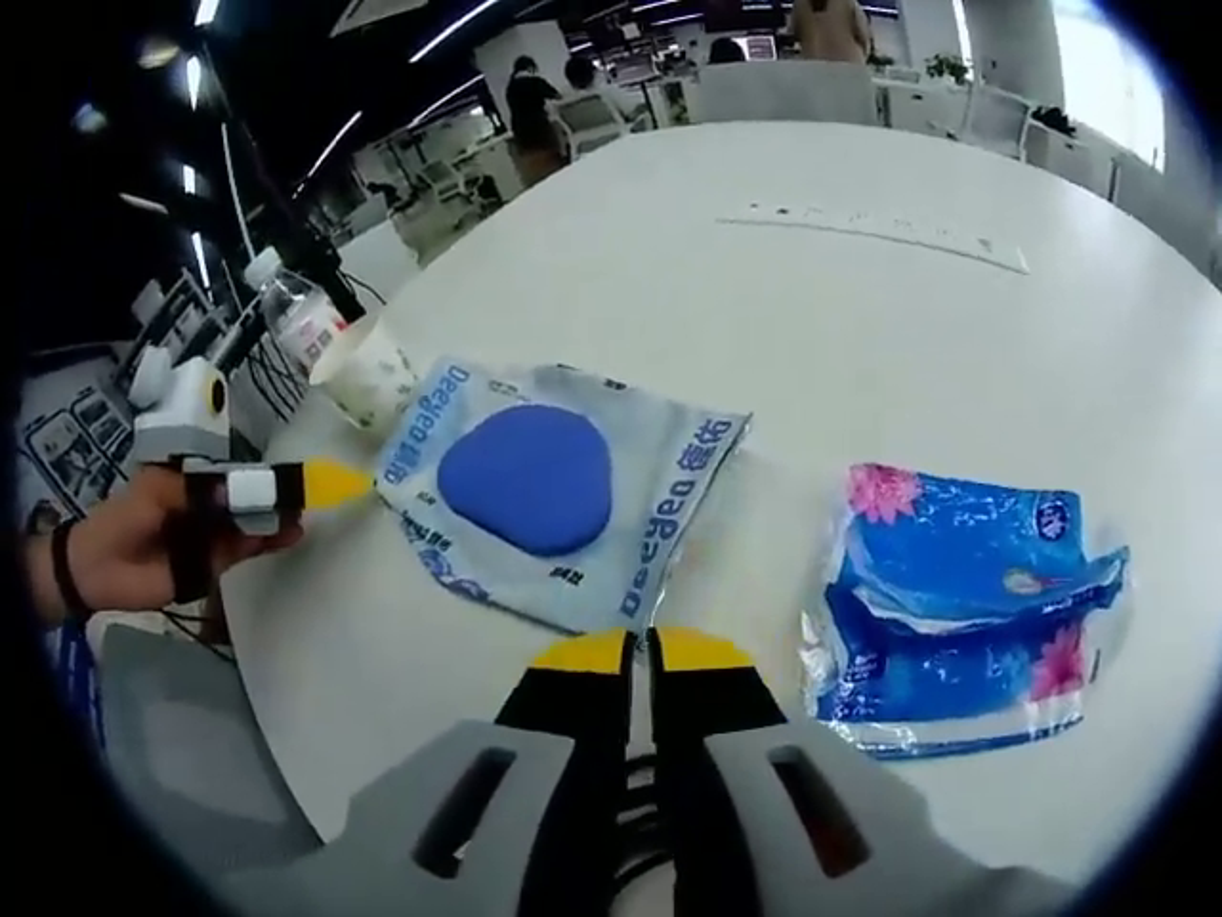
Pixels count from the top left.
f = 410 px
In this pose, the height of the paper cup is 7.9 cm.
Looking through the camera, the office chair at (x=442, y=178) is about 343.2 cm away.
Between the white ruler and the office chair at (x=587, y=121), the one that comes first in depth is the white ruler.
